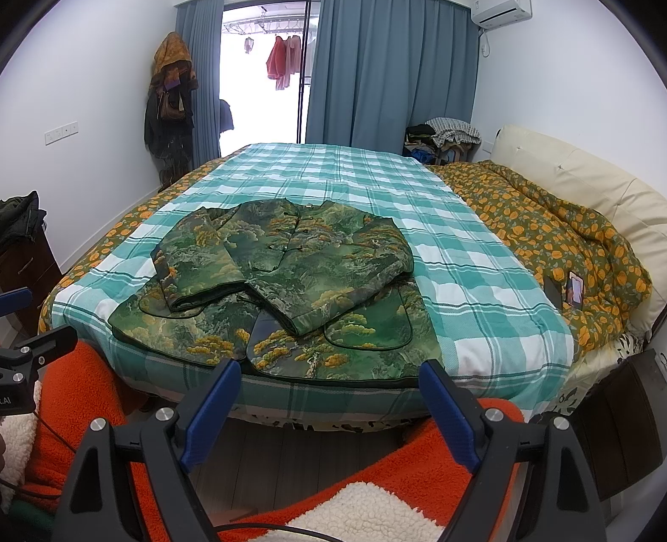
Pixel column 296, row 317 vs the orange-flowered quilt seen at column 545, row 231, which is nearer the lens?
Looks like pixel column 296, row 317.
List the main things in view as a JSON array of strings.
["bed", "checked sheet", "patterned jacket", "floral quilt", "curtains", "air conditioner", "phone", "hanging clothes", "headboard", "gripper jaws"]
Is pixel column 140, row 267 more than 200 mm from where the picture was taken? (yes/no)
yes
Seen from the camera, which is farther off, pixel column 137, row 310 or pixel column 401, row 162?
The farther one is pixel column 401, row 162.
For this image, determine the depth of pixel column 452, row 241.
The depth is 738 mm.
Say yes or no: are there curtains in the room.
Yes, there are.
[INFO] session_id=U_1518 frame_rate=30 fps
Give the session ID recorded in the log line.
U_1518
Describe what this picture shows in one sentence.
A dark green patterned jacket is laid out on a bed in a bedroom, with robot grippers and someone's orange-clad limbs in the foreground.
